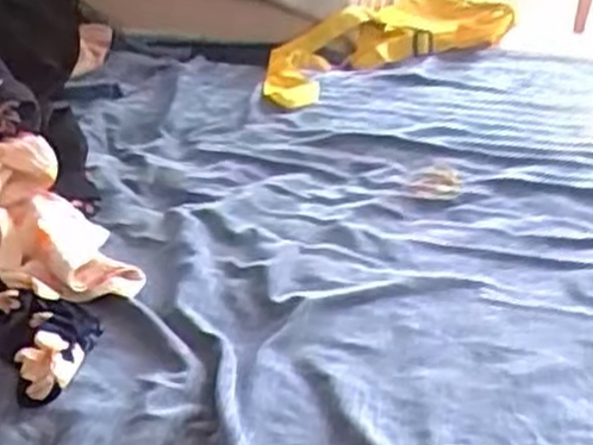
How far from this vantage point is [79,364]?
22.90 inches

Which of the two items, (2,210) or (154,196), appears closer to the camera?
(2,210)

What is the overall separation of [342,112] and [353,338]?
16.57 inches

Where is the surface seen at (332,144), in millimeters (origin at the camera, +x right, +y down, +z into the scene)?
(34, -77, 943)

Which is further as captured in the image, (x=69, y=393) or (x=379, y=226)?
(x=379, y=226)

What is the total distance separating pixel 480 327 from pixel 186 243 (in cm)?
23.7

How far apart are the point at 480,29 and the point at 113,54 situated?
443mm

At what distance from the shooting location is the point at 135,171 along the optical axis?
0.870 meters

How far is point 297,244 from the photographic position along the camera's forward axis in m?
0.757

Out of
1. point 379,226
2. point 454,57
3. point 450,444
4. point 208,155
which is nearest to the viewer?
point 450,444

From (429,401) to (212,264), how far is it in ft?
0.705

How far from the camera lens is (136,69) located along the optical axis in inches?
43.12

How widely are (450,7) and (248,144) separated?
1.523ft

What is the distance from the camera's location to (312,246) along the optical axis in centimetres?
76.1

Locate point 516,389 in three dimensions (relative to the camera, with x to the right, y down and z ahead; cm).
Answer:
(14.0, 10.8, 60.1)

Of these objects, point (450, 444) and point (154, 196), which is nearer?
point (450, 444)

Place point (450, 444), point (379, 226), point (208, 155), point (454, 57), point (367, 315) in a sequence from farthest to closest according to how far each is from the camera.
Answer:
point (454, 57), point (208, 155), point (379, 226), point (367, 315), point (450, 444)

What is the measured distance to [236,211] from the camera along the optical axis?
79.8 cm

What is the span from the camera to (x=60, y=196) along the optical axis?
29.04 inches

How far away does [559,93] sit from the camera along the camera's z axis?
1.052m

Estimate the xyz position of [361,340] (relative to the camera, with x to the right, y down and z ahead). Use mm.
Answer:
(45, 83, 639)

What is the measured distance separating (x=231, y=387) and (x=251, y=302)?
0.120m

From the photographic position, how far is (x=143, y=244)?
2.450ft
